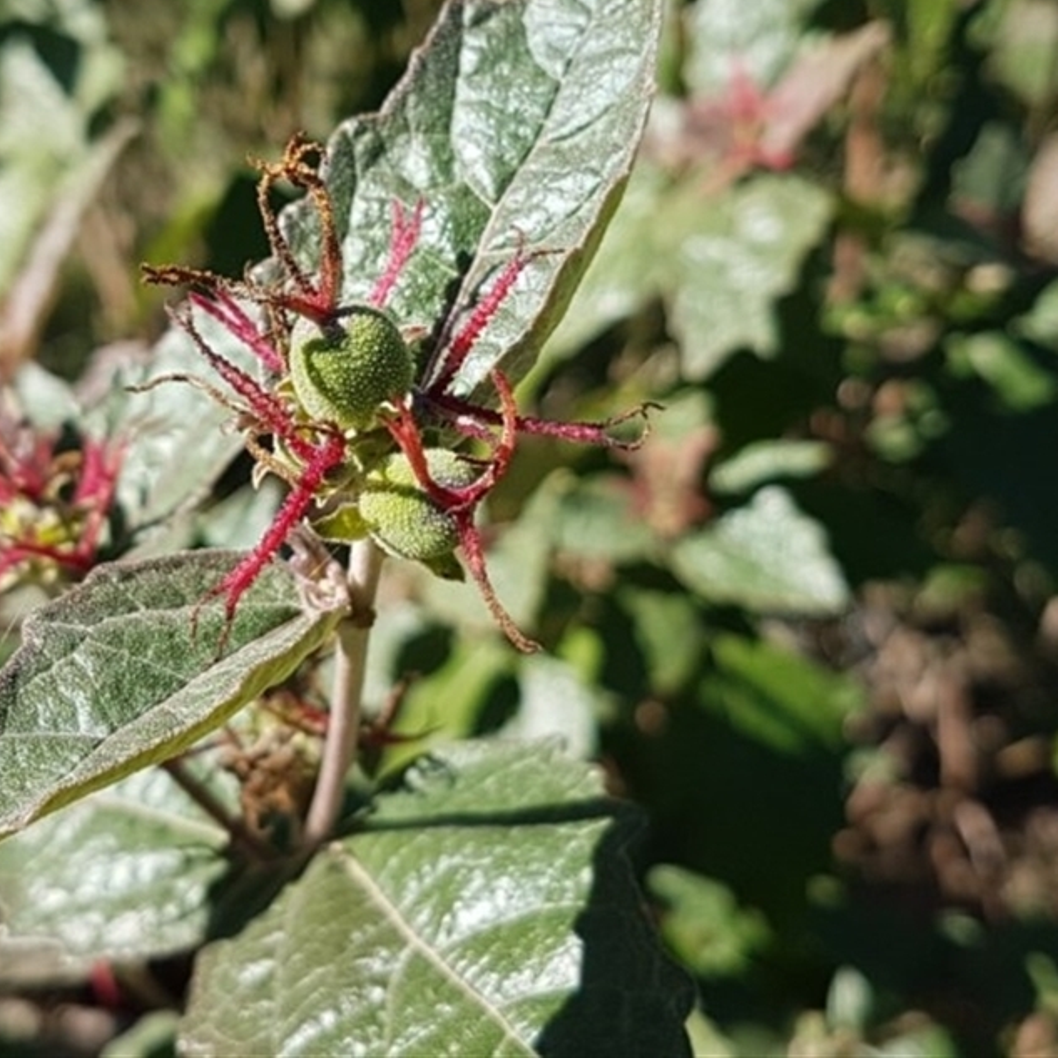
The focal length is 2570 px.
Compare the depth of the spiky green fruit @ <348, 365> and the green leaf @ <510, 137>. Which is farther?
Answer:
The green leaf.
